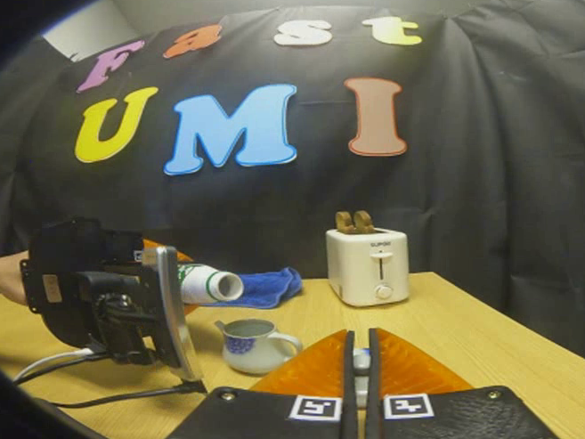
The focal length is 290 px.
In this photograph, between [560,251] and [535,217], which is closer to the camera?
[560,251]

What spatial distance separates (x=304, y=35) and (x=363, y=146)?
0.57m

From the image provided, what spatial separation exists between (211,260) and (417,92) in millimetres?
816

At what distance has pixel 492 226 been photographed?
0.54 m

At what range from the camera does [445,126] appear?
66.6 cm

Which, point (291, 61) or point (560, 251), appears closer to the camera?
point (560, 251)

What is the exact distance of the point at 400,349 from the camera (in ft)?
0.35

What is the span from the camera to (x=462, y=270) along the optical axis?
0.61m

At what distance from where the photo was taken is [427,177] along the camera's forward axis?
687 millimetres

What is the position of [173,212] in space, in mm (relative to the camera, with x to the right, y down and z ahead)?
(-343, -25, 758)

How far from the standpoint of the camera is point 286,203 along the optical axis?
2.370 feet

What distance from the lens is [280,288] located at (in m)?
0.59

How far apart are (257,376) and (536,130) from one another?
0.74 meters

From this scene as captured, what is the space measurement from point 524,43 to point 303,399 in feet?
3.04

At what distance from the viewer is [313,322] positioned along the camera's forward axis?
44.0 cm

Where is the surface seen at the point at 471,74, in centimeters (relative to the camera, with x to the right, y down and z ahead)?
(51.4, -51.6, 62.4)

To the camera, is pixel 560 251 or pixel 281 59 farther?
pixel 281 59
